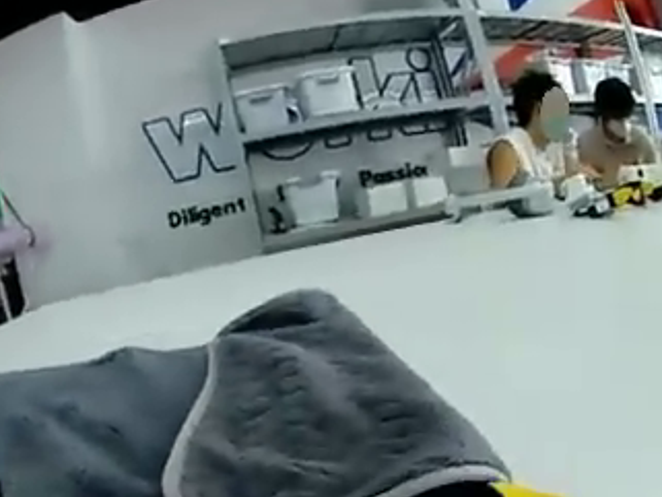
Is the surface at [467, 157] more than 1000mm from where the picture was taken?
yes
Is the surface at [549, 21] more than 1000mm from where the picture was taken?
yes
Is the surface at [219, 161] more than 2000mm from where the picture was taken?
yes
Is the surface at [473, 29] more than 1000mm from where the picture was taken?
yes
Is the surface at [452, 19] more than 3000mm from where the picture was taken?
no
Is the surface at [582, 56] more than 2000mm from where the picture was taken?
yes
